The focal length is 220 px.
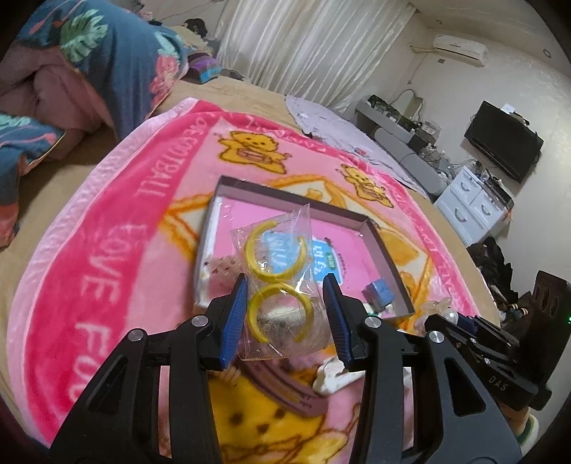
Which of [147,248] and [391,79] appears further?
[391,79]

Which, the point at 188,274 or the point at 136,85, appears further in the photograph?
the point at 136,85

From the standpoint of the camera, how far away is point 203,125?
0.516 m

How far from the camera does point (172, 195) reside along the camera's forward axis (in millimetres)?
308

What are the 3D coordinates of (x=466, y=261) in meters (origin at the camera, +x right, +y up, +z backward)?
(0.749, -0.138, -0.669)

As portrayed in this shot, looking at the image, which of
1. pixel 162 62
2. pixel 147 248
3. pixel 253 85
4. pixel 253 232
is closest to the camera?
pixel 253 232

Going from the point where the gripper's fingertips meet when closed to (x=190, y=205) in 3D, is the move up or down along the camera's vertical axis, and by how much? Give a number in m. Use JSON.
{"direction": "up", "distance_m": 0.067}

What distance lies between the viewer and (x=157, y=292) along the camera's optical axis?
0.645 feet

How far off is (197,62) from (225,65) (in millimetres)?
1492

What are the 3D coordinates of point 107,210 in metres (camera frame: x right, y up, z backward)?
(-0.248, 0.024, -0.234)

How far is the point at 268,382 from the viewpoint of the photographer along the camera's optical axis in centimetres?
16.9

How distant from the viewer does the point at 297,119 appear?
0.966 meters

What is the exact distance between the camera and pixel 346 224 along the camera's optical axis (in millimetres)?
427

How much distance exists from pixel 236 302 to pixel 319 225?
1.049ft

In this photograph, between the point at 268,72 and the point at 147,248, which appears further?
the point at 268,72

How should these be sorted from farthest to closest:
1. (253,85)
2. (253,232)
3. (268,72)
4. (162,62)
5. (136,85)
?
(268,72), (253,85), (162,62), (136,85), (253,232)

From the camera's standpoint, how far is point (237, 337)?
3.18 inches

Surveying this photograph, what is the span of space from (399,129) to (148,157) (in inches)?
96.02

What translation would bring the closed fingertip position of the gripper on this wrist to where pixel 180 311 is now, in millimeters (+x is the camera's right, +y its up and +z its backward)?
(-106, -50, -64)

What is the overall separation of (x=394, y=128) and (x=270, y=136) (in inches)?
80.84

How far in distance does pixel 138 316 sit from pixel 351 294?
10.94 inches

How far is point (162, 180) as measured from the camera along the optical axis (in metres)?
0.321

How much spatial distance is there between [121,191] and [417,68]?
137.32 inches

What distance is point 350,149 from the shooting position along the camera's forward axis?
89.0cm

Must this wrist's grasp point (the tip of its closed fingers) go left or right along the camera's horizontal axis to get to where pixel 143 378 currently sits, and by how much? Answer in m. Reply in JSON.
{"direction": "left", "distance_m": 0.044}

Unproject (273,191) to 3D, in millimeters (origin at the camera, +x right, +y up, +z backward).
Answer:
(-18, 61, -365)

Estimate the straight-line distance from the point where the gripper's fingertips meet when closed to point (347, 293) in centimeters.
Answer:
20.3
